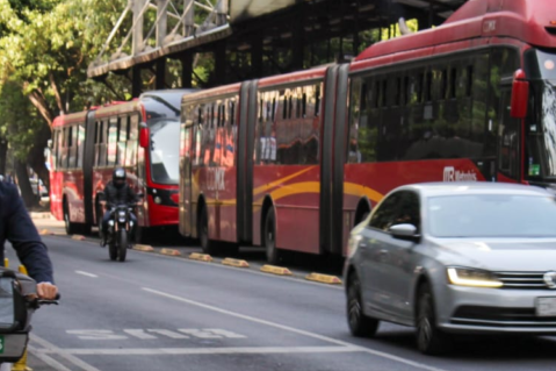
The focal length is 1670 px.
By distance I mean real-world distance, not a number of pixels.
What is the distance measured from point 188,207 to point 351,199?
39.5 ft

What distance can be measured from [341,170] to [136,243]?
1471 centimetres

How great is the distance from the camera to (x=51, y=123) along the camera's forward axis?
58789 millimetres

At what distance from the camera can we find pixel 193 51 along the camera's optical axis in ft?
148

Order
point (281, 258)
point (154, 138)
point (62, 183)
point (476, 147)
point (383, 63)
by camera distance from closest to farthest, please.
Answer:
1. point (476, 147)
2. point (383, 63)
3. point (281, 258)
4. point (154, 138)
5. point (62, 183)

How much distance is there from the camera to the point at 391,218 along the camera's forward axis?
16.3m

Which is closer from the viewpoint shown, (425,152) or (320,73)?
(425,152)

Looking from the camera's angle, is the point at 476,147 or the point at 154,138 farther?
the point at 154,138

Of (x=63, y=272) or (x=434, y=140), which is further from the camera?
(x=63, y=272)

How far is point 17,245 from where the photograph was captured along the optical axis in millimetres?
6950

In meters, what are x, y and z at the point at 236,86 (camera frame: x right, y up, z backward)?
(-0.86, 2.03, -34.51)

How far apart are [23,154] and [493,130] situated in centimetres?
5393

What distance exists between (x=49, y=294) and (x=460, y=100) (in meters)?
16.0

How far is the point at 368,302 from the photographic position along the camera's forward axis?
16092 mm

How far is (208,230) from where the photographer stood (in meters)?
36.2

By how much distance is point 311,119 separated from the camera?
1139 inches

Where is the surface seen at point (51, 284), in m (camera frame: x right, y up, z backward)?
(-0.88, -0.39, -6.55)

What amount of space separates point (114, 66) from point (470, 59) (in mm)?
30703

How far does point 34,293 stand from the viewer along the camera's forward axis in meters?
6.29

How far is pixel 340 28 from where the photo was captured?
112 feet

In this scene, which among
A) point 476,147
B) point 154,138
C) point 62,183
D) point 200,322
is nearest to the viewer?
point 200,322

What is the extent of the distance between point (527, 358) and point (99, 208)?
99.4 ft

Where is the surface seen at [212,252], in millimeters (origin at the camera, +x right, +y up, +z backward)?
(-1411, -1463, -36275)
